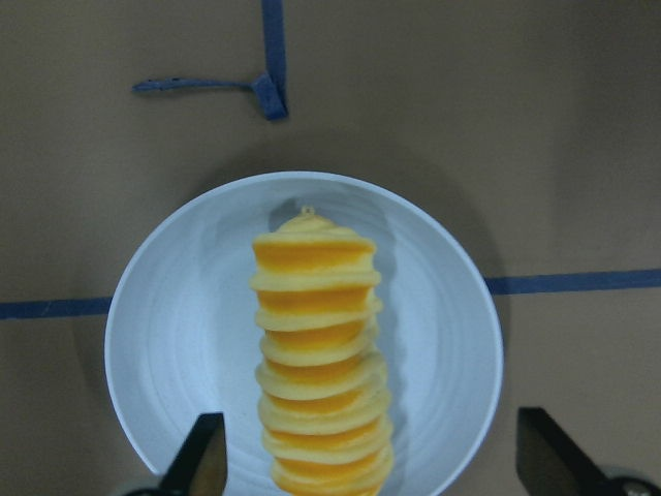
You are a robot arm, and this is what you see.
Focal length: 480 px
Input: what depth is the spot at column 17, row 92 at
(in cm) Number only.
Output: 23.8
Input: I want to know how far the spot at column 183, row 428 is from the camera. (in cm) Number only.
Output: 26.7
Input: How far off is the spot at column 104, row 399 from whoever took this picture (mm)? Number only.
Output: 276
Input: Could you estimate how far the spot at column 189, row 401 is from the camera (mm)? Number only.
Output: 267
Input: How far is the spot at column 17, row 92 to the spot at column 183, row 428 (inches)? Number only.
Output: 7.7
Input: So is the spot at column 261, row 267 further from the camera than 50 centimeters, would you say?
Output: no
